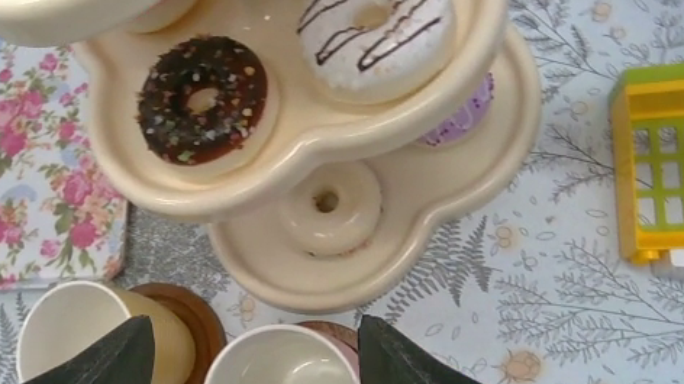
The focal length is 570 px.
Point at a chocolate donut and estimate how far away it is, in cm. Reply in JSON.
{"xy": [203, 99], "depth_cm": 27.0}
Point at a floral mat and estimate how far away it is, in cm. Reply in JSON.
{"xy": [13, 176], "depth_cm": 49.8}
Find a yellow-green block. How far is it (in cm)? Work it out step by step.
Location: (673, 163)
Endpoints: (666, 65), (666, 258)
Span in the image = 258 - 65 = 193 px
Actual span ≈ 10.9 cm
Depth = focal length × actual span / span in the image = 570 × 10.9 / 193 = 32.2 cm
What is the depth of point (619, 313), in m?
0.33
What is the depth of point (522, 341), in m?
0.35
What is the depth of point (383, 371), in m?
0.12
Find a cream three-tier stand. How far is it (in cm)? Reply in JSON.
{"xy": [296, 141], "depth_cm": 25.3}
